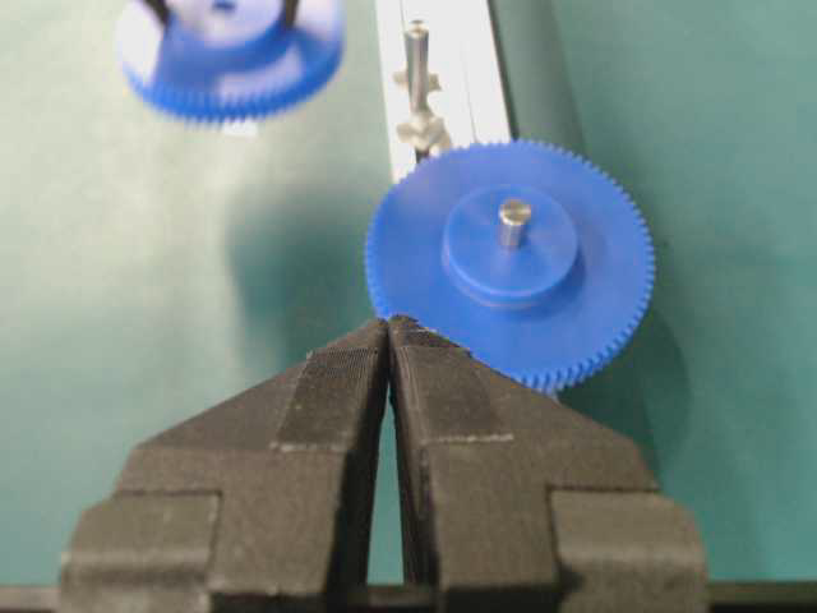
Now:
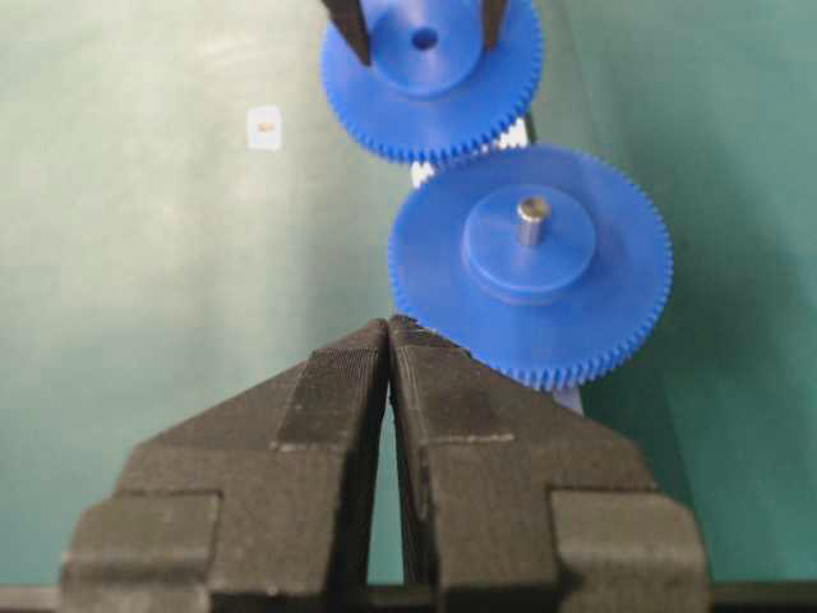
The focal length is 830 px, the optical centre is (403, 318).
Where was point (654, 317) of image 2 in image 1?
[634, 323]
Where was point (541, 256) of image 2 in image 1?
[523, 259]
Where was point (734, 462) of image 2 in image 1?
[709, 467]
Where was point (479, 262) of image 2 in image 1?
[459, 266]
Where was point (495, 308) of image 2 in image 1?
[475, 311]
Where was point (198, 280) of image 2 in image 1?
[170, 272]
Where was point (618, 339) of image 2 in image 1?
[598, 345]
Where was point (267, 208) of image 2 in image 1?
[242, 198]
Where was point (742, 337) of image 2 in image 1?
[719, 340]
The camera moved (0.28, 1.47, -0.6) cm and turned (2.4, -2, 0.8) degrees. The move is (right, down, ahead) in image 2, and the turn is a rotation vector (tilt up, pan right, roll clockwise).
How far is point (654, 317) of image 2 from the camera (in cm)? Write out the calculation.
Match in image 1: (634, 323)
Lens distortion: small
With the camera's turn undone = (634, 323) rotated by (-2.4, 2, -0.8) degrees = (666, 355)
Parallax in y = 355 − 317 = 38 px
Pixels from centre = 355 − 318 = 37 px
Depth = (focal length × move down − pixels from centre × move ahead) ÷ parallax = (830 × 1.47 − 37 × (-0.6)) ÷ 38 = (1220.1 − (-22.2)) ÷ 38 = 1242.3 ÷ 38 = 32.7 cm
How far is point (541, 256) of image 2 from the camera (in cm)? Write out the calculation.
Match in image 1: (523, 259)
Lens distortion: small
With the camera's turn undone = (523, 259) rotated by (-2.4, 2, -0.8) degrees = (552, 292)
Parallax in y = 292 − 256 = 36 px
Pixels from centre = 292 − 318 = -26 px
Depth = (focal length × move down − pixels from centre × move ahead) ÷ parallax = (830 × 1.47 − (-26) × (-0.6)) ÷ 36 = (1220.1 − 15.6) ÷ 36 = 1204.5 ÷ 36 = 33.5 cm
